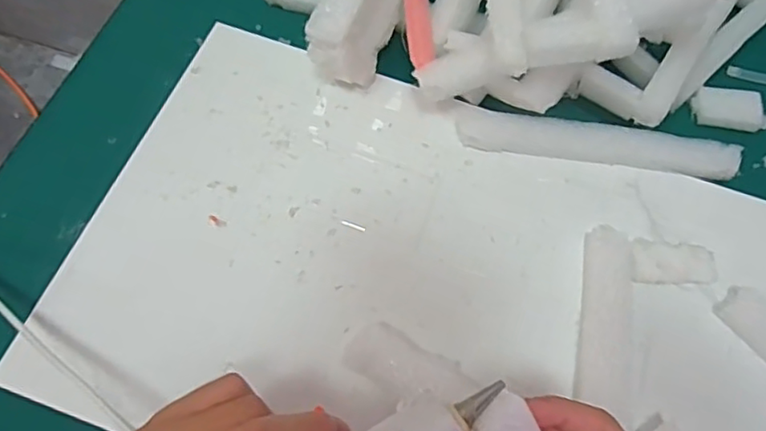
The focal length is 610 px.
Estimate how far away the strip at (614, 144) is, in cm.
46.4
